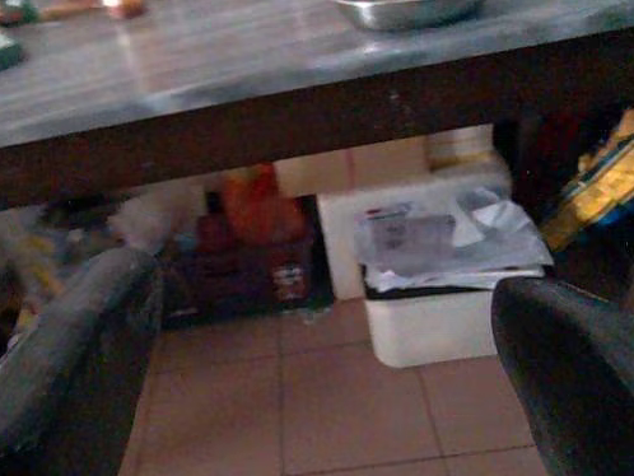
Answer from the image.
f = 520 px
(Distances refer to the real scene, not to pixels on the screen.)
How much is the distance from the spot at (588, 225) to the spot at (360, 111)?
Around 673 mm, point to point.
depth check: the spot at (360, 111) vs the spot at (588, 225), which is farther
The spot at (588, 225) is farther.
How far from the camera would you say the spot at (472, 247) is?
Maybe 906 mm.
For this image, determine the depth of the spot at (4, 393).
The camera is 59 mm from the spot at (4, 393).
Compute the depth of the spot at (88, 54) in camera coordinates.
I'd estimate 570 mm.
In this picture, how far from the camera is the spot at (480, 220)?
About 929 mm.
